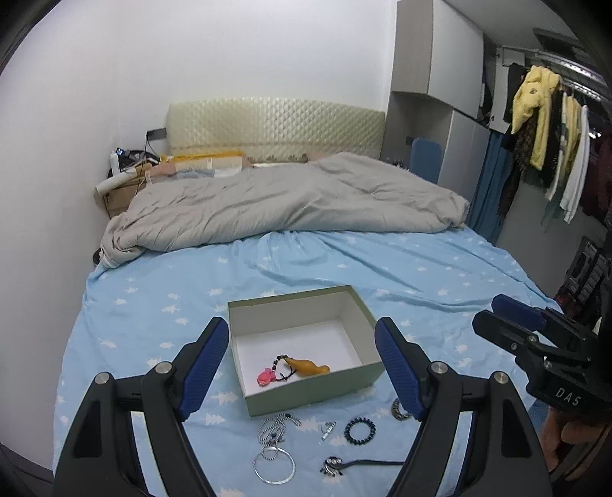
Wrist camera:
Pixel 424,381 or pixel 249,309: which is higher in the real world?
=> pixel 424,381
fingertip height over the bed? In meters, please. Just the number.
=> 0.311
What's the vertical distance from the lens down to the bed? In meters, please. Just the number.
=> 0.416
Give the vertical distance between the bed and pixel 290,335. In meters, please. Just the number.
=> 0.000
